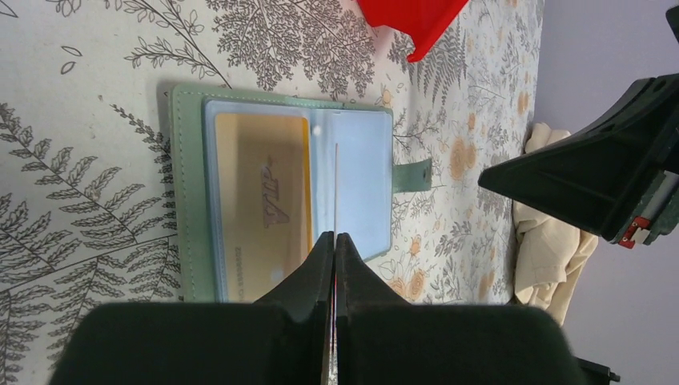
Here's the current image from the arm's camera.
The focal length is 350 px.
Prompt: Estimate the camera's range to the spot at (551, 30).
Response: 67 centimeters.

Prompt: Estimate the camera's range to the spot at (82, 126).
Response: 11 centimeters.

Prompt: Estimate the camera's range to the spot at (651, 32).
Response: 58 centimeters.

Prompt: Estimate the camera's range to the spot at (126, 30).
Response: 12 centimeters.

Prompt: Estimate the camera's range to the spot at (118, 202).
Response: 12 centimeters.

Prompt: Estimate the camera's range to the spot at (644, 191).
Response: 20 centimeters.

